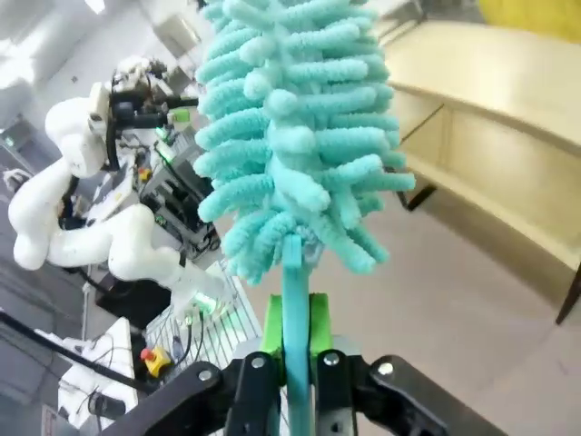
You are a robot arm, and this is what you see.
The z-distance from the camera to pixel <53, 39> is 287.6 centimeters.
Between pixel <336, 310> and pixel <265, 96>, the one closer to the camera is pixel <265, 96>.
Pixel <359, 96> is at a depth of 10.5 centimeters.
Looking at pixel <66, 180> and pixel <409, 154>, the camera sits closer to pixel <409, 154>.
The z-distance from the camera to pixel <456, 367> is 44.0 centimeters.
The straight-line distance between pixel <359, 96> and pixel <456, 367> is 49.1 centimeters.
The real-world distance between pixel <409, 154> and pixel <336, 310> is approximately 33.1 centimeters.
